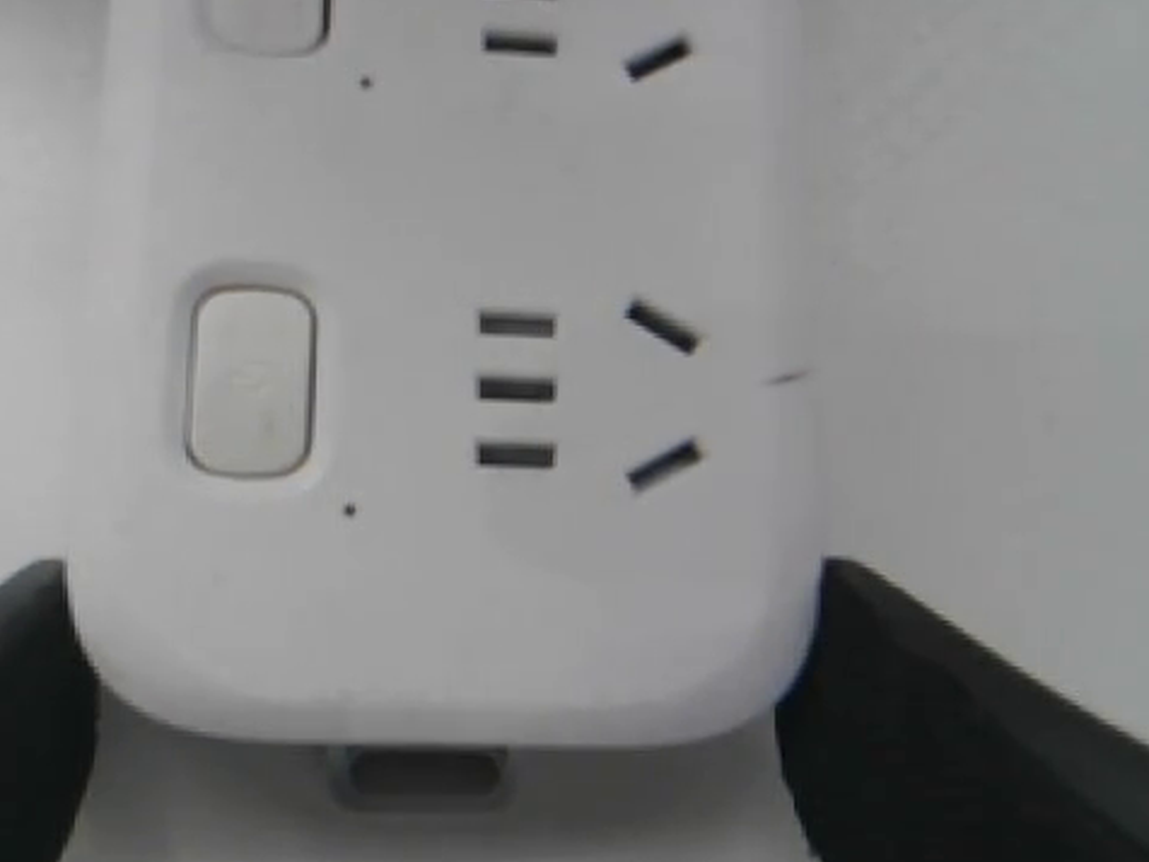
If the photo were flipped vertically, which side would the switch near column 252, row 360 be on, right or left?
Left.
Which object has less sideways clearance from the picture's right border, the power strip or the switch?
The power strip.
